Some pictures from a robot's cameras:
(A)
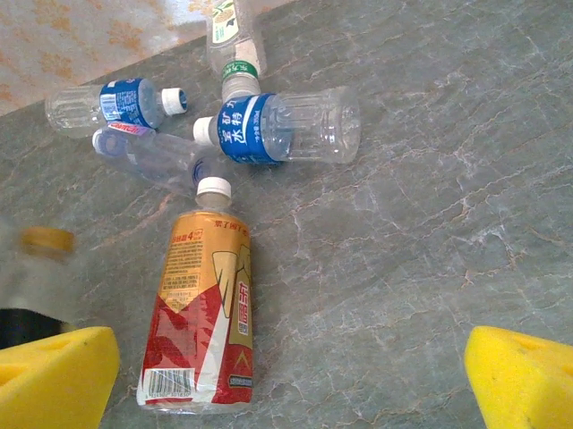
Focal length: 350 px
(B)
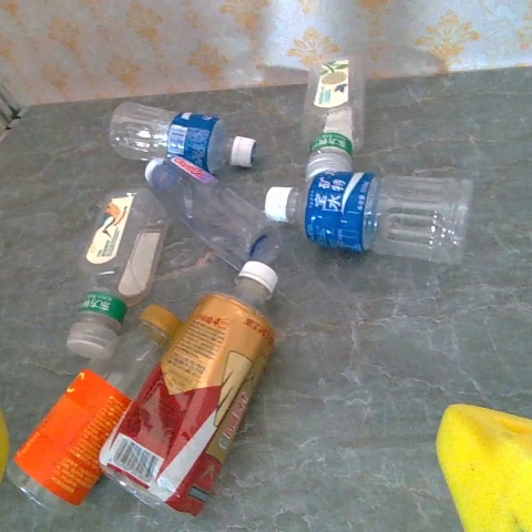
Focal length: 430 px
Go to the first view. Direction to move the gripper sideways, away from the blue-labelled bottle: right.
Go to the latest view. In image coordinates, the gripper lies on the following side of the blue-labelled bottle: right.
